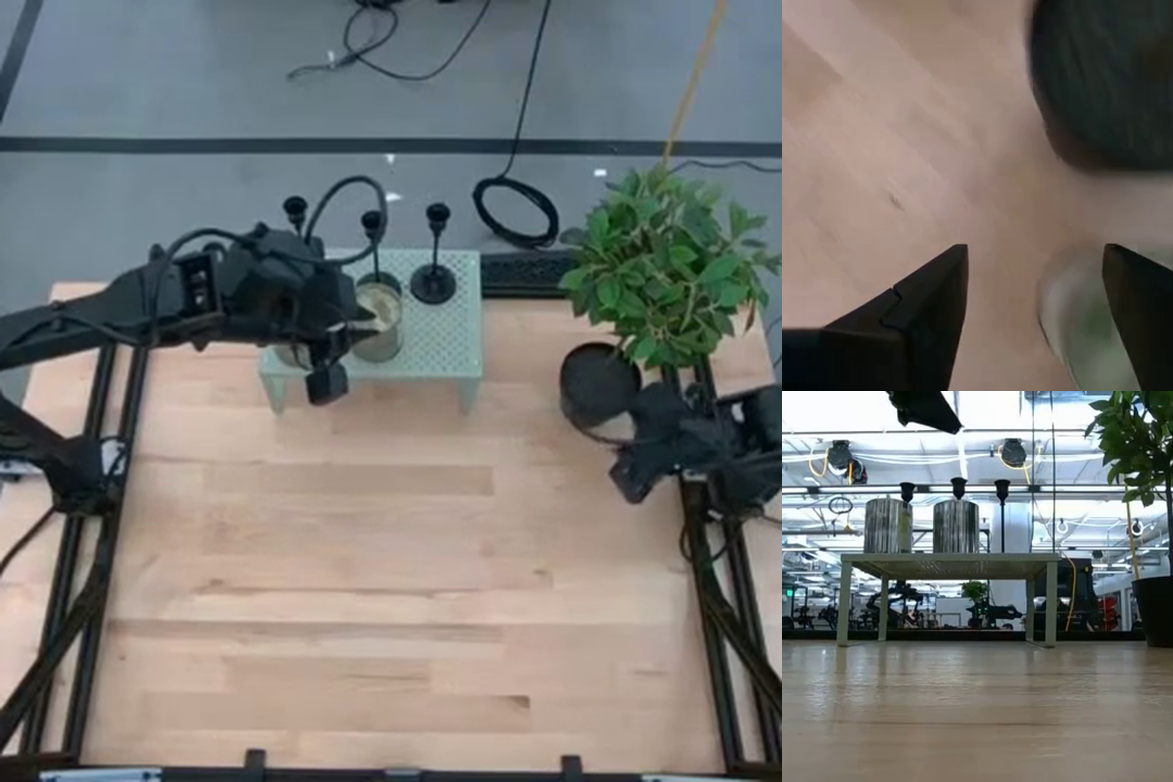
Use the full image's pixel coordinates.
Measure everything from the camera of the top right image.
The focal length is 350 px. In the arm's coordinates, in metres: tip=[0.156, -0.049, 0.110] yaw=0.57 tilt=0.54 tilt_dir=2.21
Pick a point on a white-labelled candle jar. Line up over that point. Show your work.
White-labelled candle jar: pixel (1083, 321)
Going straight down, the gripper lands at: (1024, 257)
Offset right in the picture ≈ 0.036 m
Offset up in the picture ≈ -0.041 m
Picture right, in the arm's axes = (cos(yaw), sin(yaw)) = (cos(0.57), sin(0.57)) = (0.842, 0.540)
Picture up, in the arm's axes = (-sin(yaw), cos(yaw)) = (-0.540, 0.842)
Move = offset right × picture right + offset up × picture up = 0.036 × (0.842, 0.540) + (-0.041) × (-0.540, 0.842) = (0.052, -0.015) m
New position = tip + move = (0.156, -0.049) + (0.052, -0.015) = (0.208, -0.064) m
Length of the move = √(0.052² + (-0.015)²) = 0.054 m
Already lined up (within 0.02 m)? 0.054 ≥ 0.02, so no
